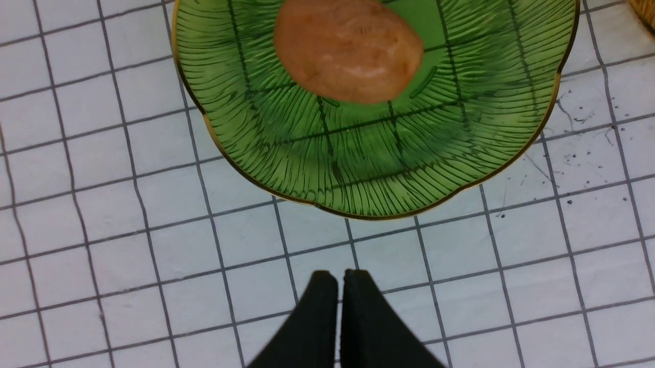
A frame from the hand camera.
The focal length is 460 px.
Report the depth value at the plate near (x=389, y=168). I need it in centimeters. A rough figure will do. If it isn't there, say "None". ~32 centimetres
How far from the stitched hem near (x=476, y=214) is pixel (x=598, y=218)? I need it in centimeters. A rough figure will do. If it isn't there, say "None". None
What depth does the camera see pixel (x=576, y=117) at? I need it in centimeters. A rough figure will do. ~32 centimetres
